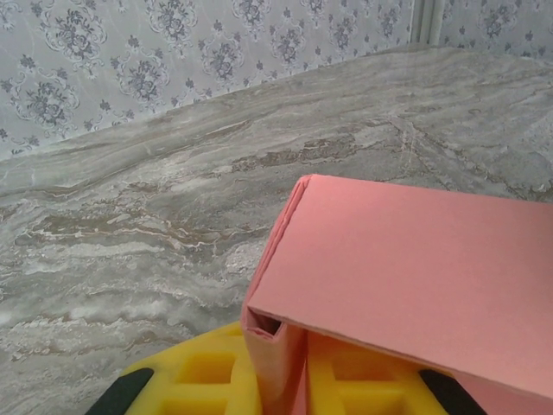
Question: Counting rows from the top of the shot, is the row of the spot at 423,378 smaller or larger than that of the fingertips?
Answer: larger

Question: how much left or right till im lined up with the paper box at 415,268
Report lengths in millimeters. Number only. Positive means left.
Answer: -23

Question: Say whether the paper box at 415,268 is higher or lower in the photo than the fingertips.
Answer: higher

